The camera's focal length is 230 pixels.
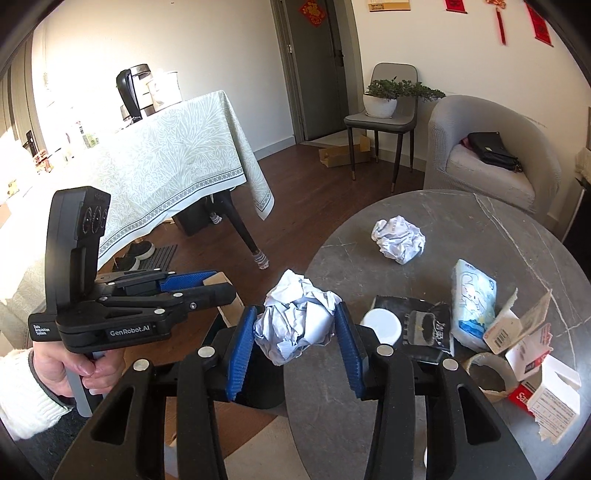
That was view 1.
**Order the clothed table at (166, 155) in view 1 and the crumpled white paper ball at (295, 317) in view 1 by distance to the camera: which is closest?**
crumpled white paper ball

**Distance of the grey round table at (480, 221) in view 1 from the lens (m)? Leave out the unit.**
0.252

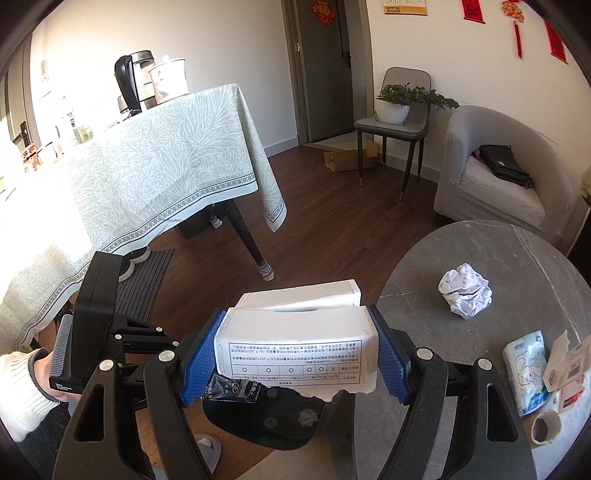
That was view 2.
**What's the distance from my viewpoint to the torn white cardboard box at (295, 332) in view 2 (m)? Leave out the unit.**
0.095

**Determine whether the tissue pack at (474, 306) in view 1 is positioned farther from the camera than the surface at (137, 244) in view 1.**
no

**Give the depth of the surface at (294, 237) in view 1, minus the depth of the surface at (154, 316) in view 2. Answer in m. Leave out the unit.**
0.288

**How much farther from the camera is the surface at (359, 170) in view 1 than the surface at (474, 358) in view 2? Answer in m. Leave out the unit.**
1.451

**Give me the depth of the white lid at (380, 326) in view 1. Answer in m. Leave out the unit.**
0.148

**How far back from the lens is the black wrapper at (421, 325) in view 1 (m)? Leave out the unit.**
0.147

